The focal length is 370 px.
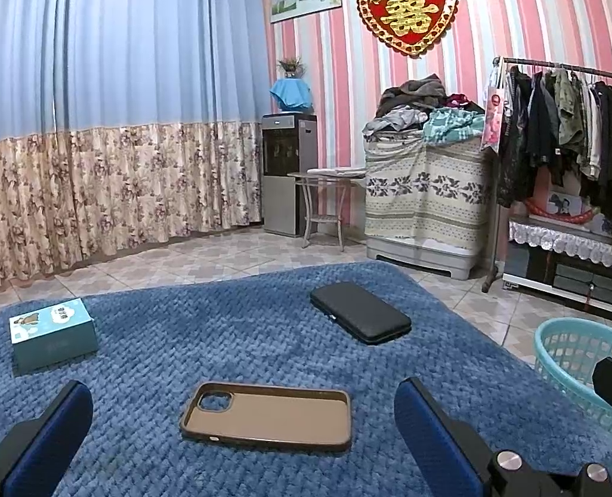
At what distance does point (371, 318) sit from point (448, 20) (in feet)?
8.645

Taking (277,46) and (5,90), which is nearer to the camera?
(5,90)

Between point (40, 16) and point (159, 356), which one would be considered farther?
point (40, 16)

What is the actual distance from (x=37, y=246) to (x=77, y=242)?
301mm

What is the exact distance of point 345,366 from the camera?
39.7cm

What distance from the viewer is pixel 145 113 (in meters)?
2.388

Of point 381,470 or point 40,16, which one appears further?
point 40,16

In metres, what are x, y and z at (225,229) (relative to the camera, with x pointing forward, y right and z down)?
(3.182, -0.699, -0.172)

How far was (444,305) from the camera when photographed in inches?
21.84

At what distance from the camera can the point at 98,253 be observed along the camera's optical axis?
232.6 centimetres

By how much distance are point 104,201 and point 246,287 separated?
2183mm

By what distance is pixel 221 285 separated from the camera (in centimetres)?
57.7

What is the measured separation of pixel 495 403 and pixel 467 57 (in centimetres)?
258.6

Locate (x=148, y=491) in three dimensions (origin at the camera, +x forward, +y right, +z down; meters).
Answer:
(0.216, -0.113, 0.185)

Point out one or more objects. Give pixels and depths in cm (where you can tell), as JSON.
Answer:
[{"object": "water dispenser", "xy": [289, 175]}, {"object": "brown phone case", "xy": [266, 424], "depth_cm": 30.3}, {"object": "teal box", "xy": [53, 335], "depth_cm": 34.6}, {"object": "black case", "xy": [361, 312], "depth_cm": 49.9}]

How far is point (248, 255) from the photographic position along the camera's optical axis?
253.6cm

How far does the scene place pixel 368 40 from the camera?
2597 millimetres

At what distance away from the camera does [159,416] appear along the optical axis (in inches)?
11.97
